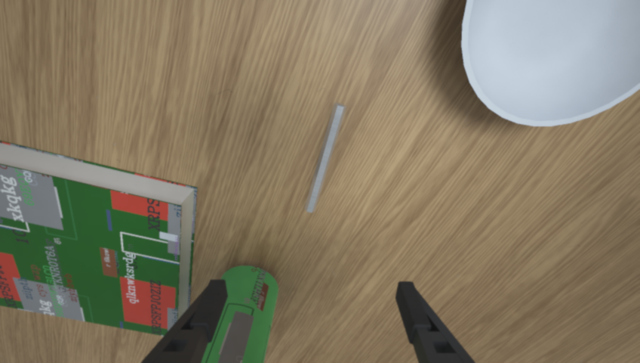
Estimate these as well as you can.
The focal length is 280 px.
Looking at the book at (93, 241) and the bowl at (552, 57), the camera sits closer to the bowl.
In the depth comparison of the surface at (404, 335) and the can at (244, 317), the closer one is the can at (244, 317).
From where the picture was taken, the surface at (189, 54) is about 0.168 m away.
From the lens, the surface at (429, 152) is about 0.192 m away.
Looking through the camera, the surface at (505, 89) is about 0.159 m away.
